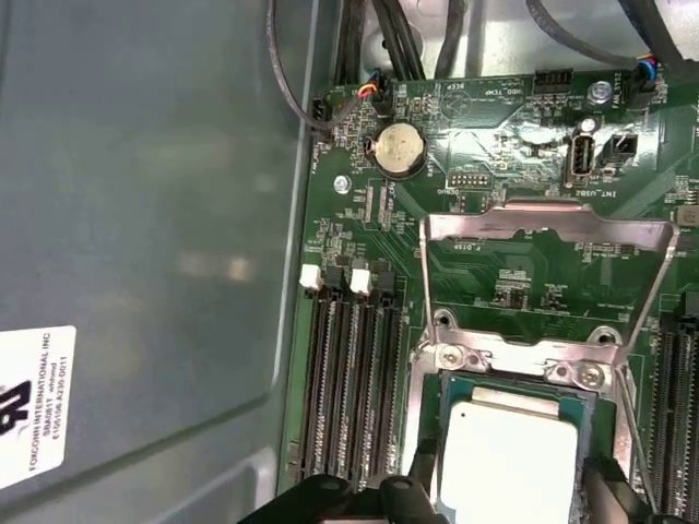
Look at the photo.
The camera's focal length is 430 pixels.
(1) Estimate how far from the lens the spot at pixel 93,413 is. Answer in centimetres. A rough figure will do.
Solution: 9 cm
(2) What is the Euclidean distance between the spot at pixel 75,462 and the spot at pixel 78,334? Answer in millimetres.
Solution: 27 mm
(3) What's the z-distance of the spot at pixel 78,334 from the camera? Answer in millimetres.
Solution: 86 mm
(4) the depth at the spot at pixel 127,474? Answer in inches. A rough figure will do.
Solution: 4 in
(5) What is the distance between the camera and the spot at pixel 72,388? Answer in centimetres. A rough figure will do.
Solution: 8 cm
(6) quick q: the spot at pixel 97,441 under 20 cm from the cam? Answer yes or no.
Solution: yes
